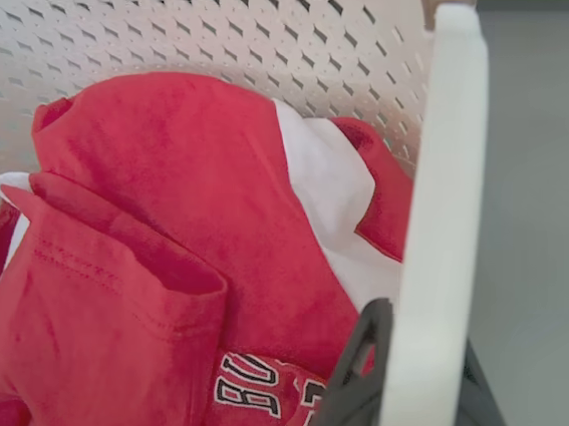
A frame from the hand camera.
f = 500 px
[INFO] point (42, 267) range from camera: 191 mm
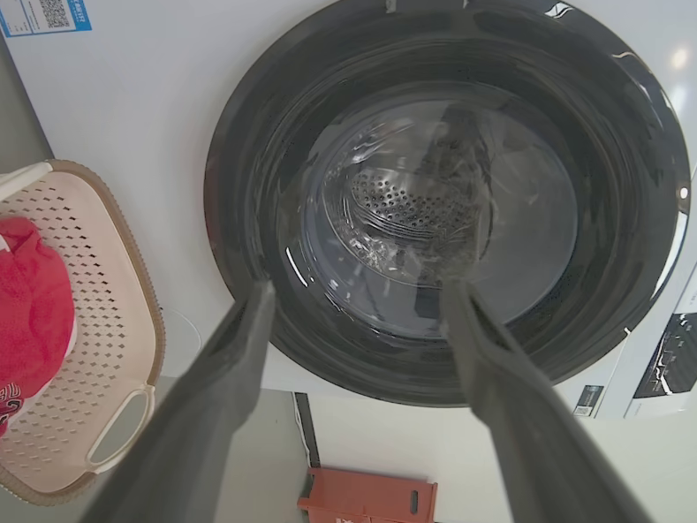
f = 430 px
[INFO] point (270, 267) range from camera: 556 mm
